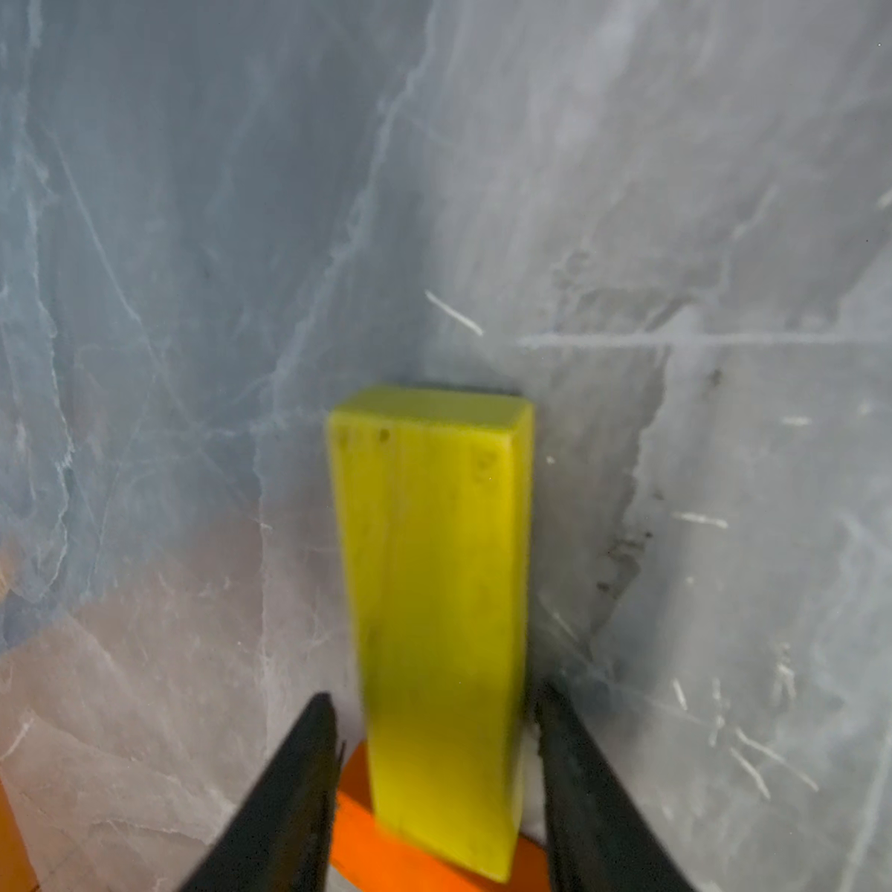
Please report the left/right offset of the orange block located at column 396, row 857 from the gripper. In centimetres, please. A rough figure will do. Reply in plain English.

Seen from the wrist camera, the orange block located at column 396, row 857 is offset from the fingertips by 1cm left.

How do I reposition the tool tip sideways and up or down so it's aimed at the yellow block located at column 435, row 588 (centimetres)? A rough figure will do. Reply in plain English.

In the wrist camera view, aligning the jaws with the yellow block located at column 435, row 588 takes a move of 0cm left and 3cm up.

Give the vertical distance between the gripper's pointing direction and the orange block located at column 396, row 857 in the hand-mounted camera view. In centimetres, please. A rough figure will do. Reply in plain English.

The up/down move of the end effector in its own frame that lines it up with the orange block located at column 396, row 857 is 4cm down.

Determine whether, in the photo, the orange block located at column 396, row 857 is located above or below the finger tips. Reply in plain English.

The orange block located at column 396, row 857 appears below the finger tips in the photo.

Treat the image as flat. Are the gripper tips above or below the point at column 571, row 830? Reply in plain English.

The gripper tips appear above the point at column 571, row 830 in the image.

